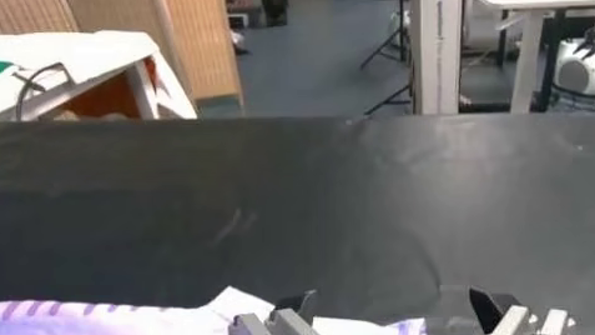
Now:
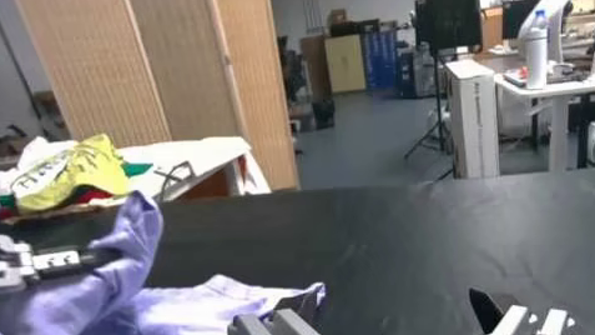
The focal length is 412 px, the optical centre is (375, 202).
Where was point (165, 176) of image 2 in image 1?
[25, 83]
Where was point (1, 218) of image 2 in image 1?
out of view
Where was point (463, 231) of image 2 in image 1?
[394, 198]
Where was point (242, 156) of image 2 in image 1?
[150, 58]
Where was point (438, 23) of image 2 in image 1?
out of view
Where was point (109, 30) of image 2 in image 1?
out of view
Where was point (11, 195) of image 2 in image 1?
out of view
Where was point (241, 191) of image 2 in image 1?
[151, 104]
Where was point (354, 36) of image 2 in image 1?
out of view
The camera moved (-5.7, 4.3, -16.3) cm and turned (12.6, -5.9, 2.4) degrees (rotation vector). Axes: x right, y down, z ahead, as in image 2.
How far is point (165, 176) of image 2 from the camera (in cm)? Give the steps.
Same point in image 1: (25, 83)
Lens distortion: small
Corrected for the turn = (25, 83) rotated by (-12.6, 5.9, -2.4) degrees = (100, 194)
Disparity in x = 100 - 165 = -65 px
Pixels from centre = 100 - 375 = -275 px
Depth = (focal length × move right - pixels from centre × move ahead) / disparity = (412 × (-5.7) - (-275) × (-16.3)) / (-65) = (-2348.4 - 4482.5) / (-65) = -6830.9 / (-65) = 105.1 cm
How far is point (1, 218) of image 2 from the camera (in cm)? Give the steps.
Same point in image 1: out of view, so can't triangulate
Depth ≈ 87.9 cm
